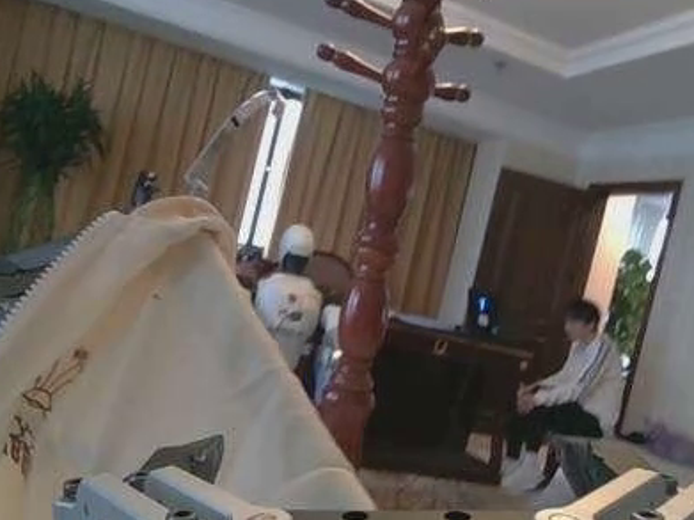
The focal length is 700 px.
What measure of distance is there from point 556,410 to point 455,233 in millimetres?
2197

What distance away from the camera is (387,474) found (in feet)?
11.63

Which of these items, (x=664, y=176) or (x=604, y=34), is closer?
(x=604, y=34)

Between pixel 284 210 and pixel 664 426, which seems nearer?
pixel 664 426

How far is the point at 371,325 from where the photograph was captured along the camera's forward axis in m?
1.12

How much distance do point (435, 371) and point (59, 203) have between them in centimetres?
282.5

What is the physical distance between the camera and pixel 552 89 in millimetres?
4427

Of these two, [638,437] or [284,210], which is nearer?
[638,437]

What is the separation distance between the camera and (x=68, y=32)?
478.0cm

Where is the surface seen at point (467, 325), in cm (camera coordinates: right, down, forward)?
(68.7, 37.7, 393.7)

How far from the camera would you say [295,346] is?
2912mm

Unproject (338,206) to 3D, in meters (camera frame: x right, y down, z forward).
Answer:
(-0.066, -0.405, 5.405)

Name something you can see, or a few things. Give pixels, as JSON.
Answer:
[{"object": "cream fabric", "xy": [64, 428]}]

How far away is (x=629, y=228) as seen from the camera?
4768 millimetres

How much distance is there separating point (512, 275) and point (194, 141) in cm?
248.0

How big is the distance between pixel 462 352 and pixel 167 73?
9.642ft

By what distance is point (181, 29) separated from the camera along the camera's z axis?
4.49 meters

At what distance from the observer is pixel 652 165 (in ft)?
15.24
